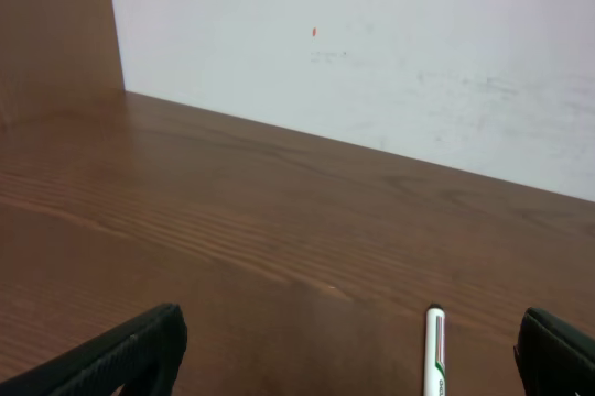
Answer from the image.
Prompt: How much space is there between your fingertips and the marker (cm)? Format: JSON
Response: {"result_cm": 23}

